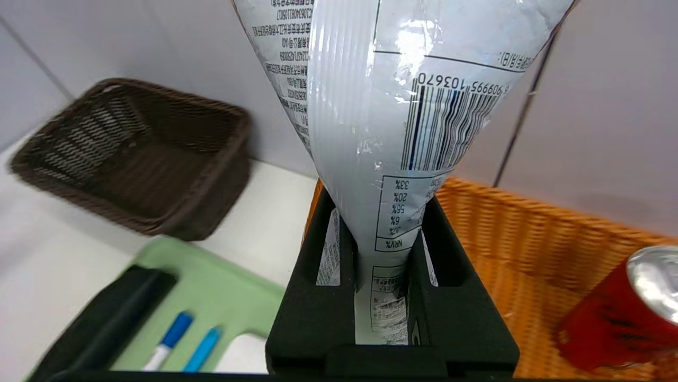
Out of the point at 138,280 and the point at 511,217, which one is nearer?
the point at 511,217

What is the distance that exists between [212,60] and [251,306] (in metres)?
0.30

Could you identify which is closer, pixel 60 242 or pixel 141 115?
pixel 60 242

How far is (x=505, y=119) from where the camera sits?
0.29 m

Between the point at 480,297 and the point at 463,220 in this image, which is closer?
the point at 480,297

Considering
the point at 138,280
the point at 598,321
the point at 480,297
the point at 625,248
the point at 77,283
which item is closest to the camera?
the point at 480,297

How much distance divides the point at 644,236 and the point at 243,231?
17.07 inches

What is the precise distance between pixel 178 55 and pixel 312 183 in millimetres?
241

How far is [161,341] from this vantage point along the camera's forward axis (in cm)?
36.7

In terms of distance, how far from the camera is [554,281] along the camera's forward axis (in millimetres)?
370

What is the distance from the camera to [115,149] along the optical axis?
57.5 cm

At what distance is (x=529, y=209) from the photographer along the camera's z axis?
0.34m

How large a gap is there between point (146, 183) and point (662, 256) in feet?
2.00

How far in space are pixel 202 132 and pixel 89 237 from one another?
0.22 m

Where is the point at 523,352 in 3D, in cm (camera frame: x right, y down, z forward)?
(17.8, 15.3, 33.5)

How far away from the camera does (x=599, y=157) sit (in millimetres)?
275

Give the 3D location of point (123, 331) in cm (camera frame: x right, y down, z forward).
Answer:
(-23.6, 14.7, 37.1)

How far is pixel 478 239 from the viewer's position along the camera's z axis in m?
0.39

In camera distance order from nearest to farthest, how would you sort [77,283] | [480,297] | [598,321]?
1. [480,297]
2. [598,321]
3. [77,283]

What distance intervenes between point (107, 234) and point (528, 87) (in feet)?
1.78

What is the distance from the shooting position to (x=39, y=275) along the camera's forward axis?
0.45 meters

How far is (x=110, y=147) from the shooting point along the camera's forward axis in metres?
0.57

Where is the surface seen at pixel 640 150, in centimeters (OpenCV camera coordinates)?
(22.5, -3.4, 25.7)
